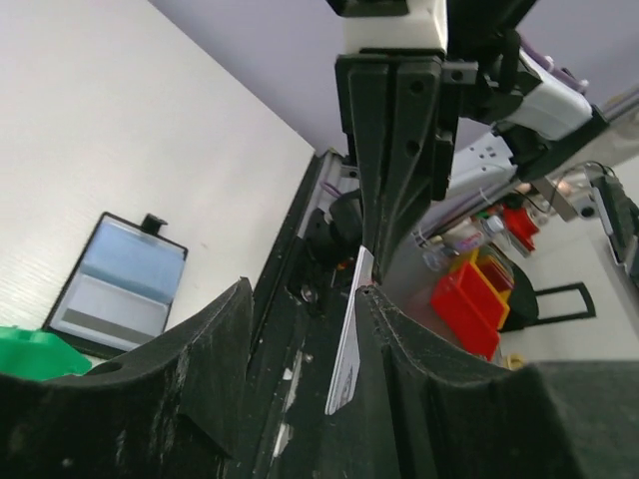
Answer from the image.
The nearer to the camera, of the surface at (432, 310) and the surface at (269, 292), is the surface at (269, 292).
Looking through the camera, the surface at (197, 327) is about 98 millimetres away.
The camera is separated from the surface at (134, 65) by 588 millimetres.
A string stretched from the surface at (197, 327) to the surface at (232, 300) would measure 24 millimetres.
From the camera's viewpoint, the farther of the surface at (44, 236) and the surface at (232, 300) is the surface at (44, 236).
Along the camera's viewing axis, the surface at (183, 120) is 600 millimetres out.
